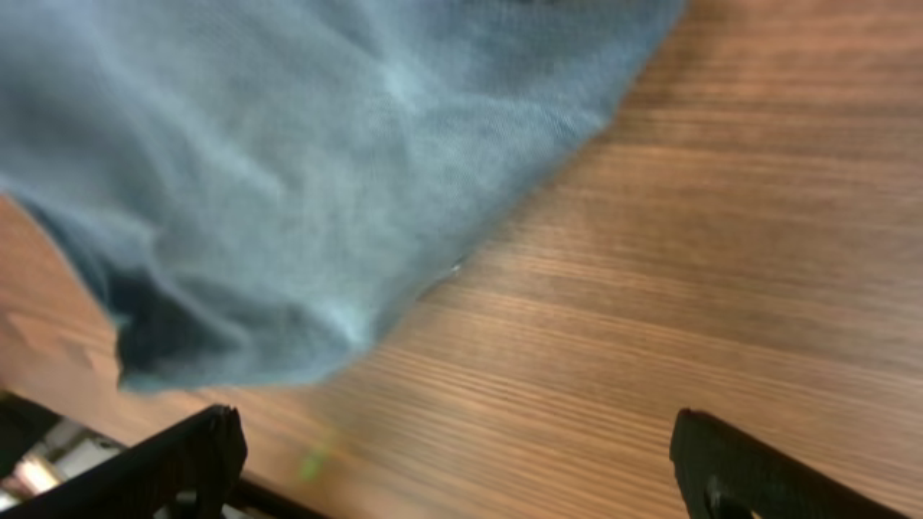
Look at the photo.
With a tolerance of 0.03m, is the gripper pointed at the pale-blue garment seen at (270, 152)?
no
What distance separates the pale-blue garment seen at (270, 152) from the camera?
about 0.186m
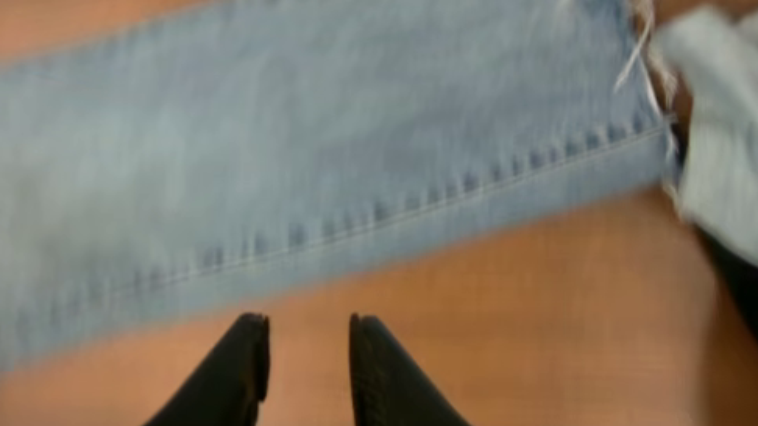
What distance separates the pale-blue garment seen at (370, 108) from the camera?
about 0.260m
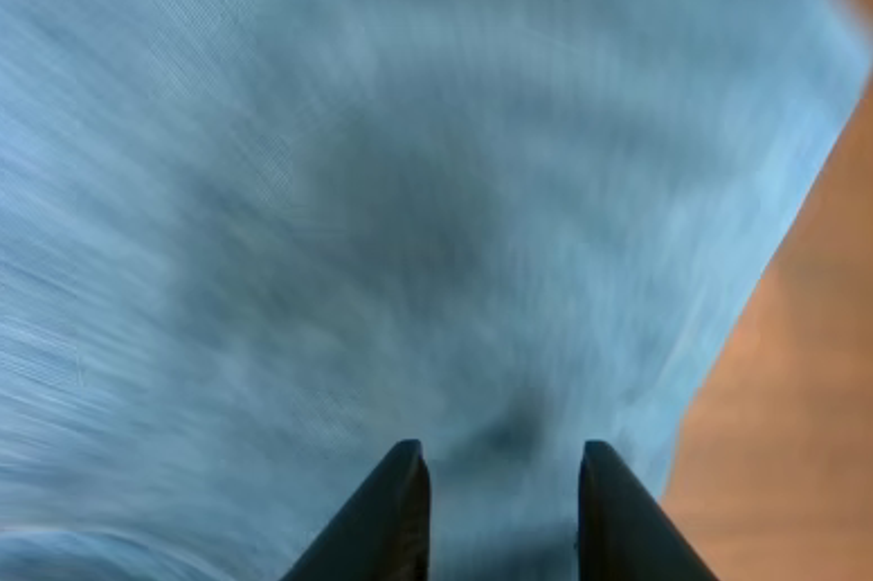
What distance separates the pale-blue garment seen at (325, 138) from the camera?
about 0.212m
